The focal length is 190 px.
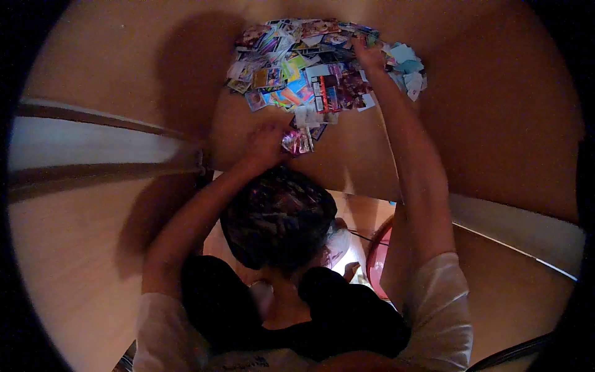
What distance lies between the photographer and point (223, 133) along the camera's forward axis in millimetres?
431

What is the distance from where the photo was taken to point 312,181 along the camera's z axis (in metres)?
0.491

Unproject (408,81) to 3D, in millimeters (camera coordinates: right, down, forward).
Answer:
(332, -315, 449)

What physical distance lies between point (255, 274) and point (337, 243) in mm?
318

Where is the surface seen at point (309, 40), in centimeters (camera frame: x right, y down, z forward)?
(2.7, -38.5, 40.3)

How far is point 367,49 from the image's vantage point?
356 mm

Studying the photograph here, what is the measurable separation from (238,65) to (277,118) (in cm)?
20.6

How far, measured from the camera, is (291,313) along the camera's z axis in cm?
48.0

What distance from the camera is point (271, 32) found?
411 millimetres

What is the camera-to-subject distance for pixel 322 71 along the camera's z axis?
0.440 meters

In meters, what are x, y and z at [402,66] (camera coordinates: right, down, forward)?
(0.317, -0.363, 0.438)

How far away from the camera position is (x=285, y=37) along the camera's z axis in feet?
1.346

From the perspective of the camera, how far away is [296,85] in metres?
0.450

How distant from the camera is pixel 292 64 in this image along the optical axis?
43.5 cm
